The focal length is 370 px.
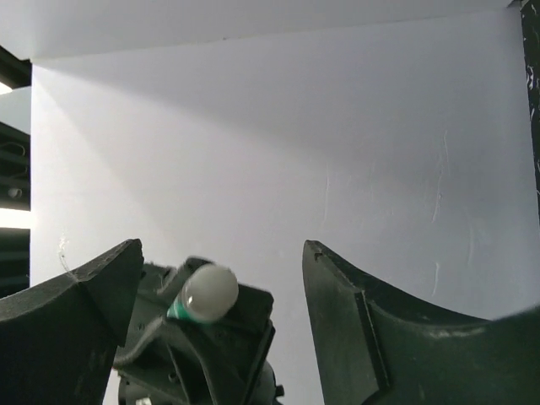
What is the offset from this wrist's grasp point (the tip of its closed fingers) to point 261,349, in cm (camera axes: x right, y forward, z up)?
(1.6, 5.1, -6.1)

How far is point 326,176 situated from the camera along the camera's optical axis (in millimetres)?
687

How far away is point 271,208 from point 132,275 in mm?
561

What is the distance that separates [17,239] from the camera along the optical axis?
218.7 centimetres

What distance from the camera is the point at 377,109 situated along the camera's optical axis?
69.2 centimetres

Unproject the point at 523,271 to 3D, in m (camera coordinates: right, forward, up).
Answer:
(0.418, 0.637, -0.114)

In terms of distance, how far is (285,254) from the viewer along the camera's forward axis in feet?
2.230

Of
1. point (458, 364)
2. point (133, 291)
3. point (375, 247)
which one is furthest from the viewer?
point (375, 247)

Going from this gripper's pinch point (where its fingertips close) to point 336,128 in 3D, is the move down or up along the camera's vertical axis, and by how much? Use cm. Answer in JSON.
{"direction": "up", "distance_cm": 15.6}

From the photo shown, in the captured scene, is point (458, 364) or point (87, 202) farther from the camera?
point (87, 202)

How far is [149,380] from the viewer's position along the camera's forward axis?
0.200m

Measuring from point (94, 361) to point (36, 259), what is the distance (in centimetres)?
77.6

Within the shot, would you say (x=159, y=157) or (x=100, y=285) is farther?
(x=159, y=157)

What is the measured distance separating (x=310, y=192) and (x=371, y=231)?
0.425ft

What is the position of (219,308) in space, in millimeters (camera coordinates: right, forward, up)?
(-18, 128, -38)

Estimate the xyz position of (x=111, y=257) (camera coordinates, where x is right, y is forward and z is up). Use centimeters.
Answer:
(-5.2, 11.6, -1.8)

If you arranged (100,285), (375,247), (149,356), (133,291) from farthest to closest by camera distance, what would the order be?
(375,247) → (149,356) → (133,291) → (100,285)

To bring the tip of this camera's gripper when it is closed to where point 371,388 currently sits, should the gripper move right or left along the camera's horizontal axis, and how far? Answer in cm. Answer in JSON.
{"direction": "right", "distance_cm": 4.2}

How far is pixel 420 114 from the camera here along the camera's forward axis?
0.686 metres

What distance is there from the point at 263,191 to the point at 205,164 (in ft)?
0.416

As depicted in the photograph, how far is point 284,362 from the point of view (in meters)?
0.662

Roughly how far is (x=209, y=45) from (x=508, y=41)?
0.543 m

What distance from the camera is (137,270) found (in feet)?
0.457

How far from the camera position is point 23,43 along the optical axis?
2.322 feet

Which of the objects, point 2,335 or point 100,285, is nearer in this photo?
point 2,335

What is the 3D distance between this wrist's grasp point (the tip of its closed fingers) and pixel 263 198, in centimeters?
54.6
